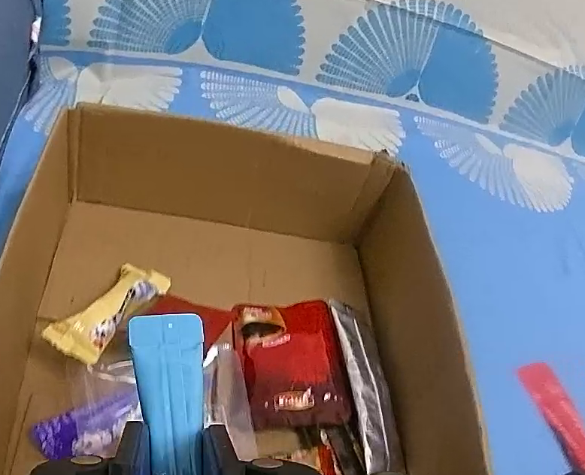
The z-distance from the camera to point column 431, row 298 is 38.4 centimetres.
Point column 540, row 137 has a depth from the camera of 82.4 centimetres.
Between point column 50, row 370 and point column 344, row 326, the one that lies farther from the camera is point column 344, row 326.
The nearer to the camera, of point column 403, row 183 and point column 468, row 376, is point column 468, row 376.
